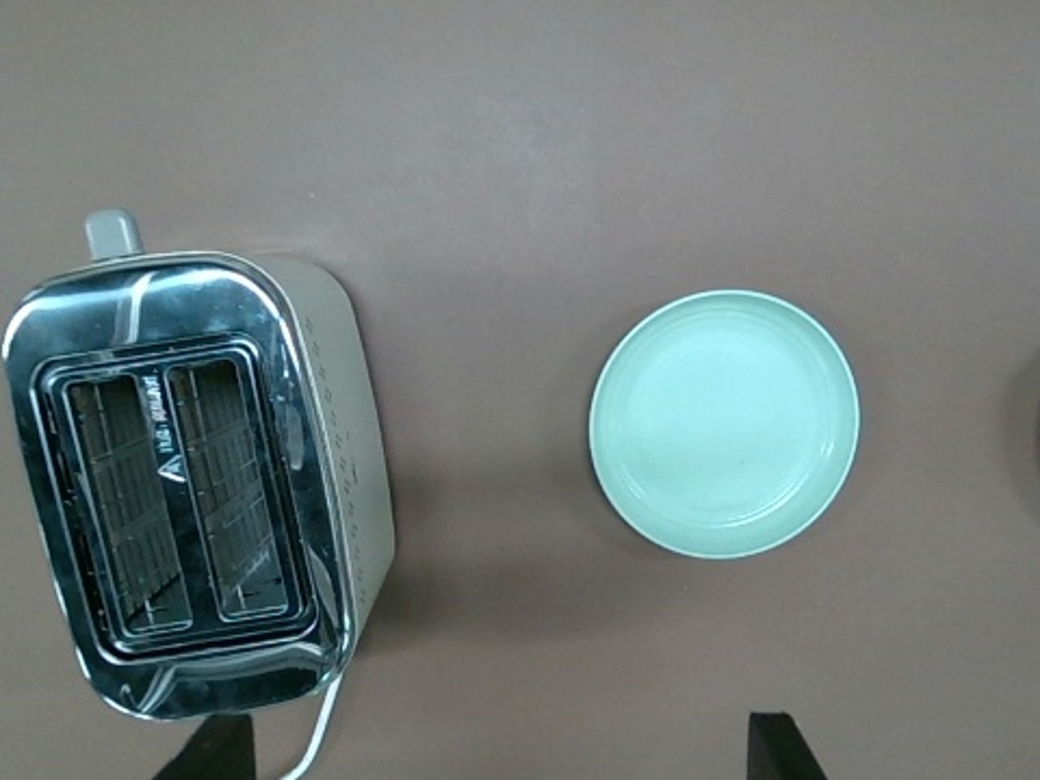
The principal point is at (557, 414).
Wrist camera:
The camera defines the axes x right, y down, z forward. What's the position of the toaster relative to it in millimeters?
(-198, -2, 459)
